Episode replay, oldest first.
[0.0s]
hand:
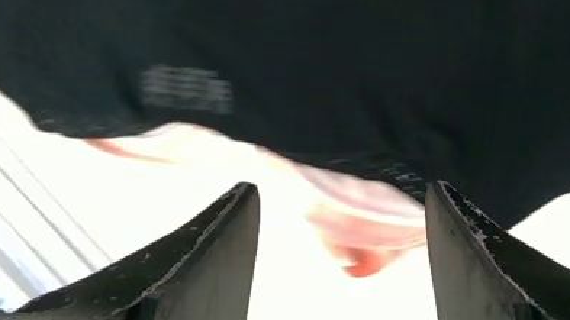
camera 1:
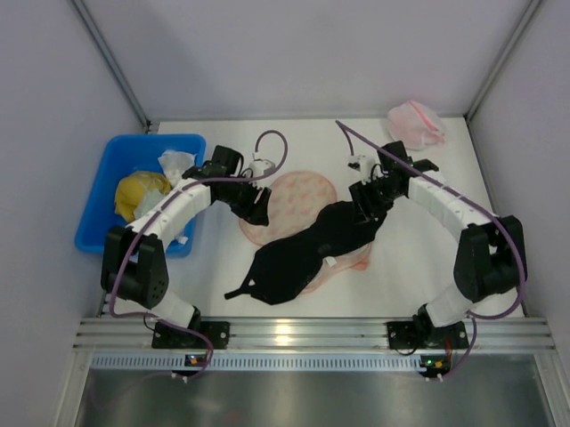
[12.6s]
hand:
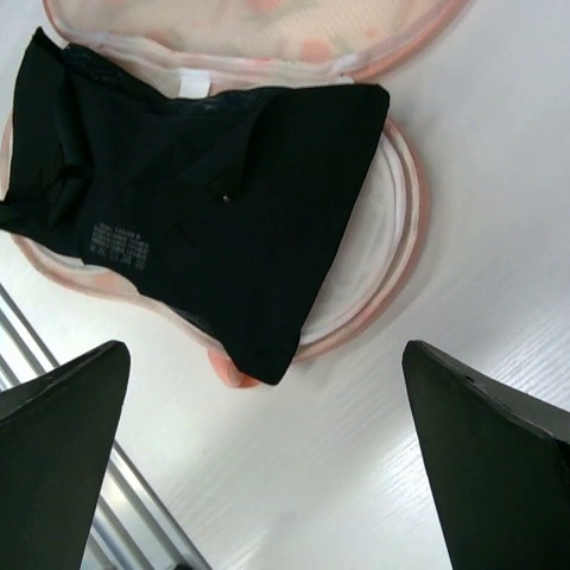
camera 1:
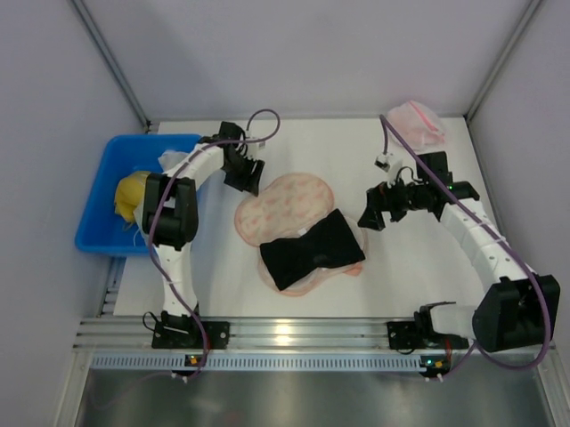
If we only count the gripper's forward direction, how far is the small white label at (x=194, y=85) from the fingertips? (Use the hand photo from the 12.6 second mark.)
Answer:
0.205 m
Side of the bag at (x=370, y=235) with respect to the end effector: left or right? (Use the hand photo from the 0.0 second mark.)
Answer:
right
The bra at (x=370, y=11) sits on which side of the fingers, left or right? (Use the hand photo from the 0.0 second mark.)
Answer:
right
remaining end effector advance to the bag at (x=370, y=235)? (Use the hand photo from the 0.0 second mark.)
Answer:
0.066 m
